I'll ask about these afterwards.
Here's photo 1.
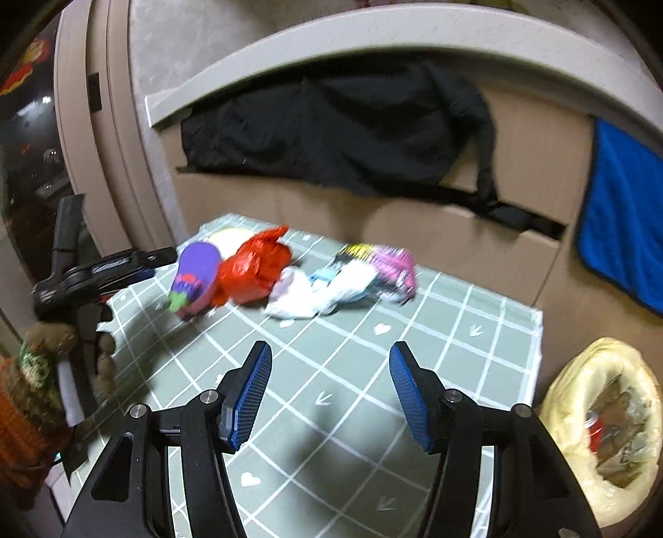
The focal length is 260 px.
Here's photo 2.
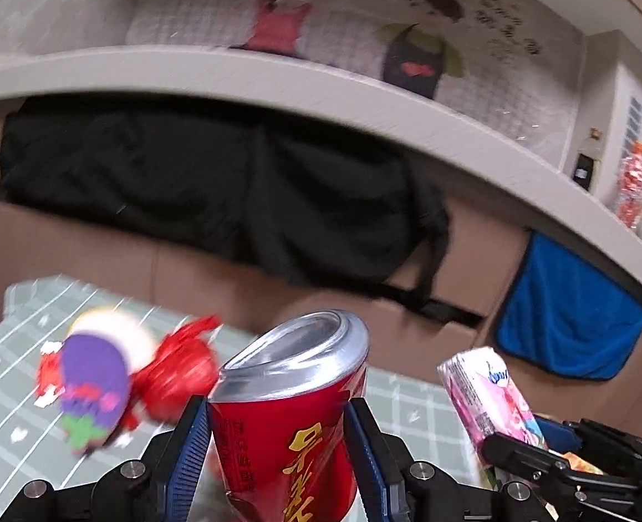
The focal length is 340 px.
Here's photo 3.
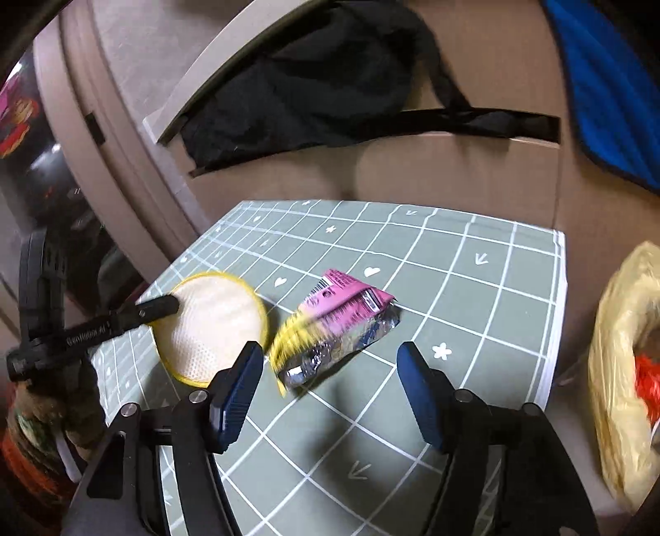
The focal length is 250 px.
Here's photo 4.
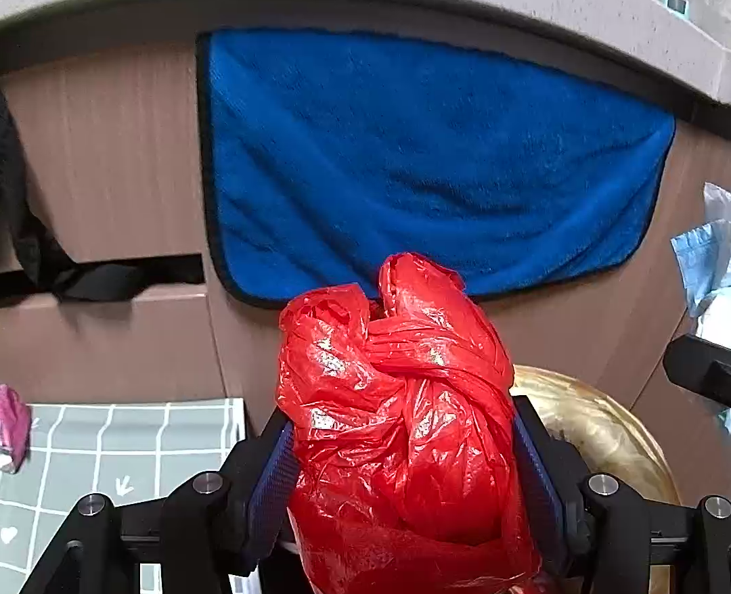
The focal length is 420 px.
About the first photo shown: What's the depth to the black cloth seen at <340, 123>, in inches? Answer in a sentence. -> The black cloth seen at <340, 123> sits 10.8 in from the camera.
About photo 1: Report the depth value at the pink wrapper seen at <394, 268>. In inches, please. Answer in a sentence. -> The distance between the camera and the pink wrapper seen at <394, 268> comes out to 11.3 in.
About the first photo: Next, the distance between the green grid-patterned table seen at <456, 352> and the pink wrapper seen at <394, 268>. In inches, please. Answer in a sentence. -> The distance from the green grid-patterned table seen at <456, 352> to the pink wrapper seen at <394, 268> is 4.6 in.
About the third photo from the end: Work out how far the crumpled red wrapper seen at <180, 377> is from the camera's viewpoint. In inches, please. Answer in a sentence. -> The z-distance from the camera to the crumpled red wrapper seen at <180, 377> is 9.5 in.
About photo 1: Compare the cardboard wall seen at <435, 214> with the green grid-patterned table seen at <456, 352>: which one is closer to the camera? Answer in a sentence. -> Measured from the camera, the closer of the cardboard wall seen at <435, 214> and the green grid-patterned table seen at <456, 352> is the green grid-patterned table.
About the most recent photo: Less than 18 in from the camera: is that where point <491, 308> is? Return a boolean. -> True
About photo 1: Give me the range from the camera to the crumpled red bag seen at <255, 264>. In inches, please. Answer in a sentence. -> The estimated depth of the crumpled red bag seen at <255, 264> from the camera is 10.3 in.
